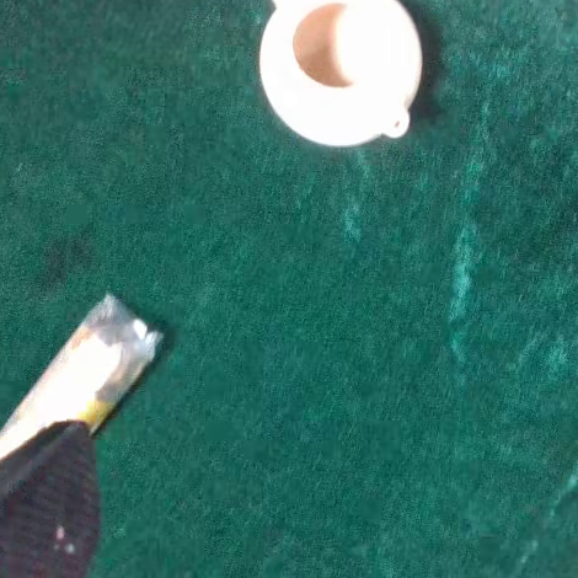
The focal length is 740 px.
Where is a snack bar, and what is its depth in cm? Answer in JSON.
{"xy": [70, 379], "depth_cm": 40.5}
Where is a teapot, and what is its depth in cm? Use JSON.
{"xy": [340, 62], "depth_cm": 40.2}
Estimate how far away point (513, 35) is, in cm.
42.0
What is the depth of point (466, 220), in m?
0.413
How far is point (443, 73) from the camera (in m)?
0.420
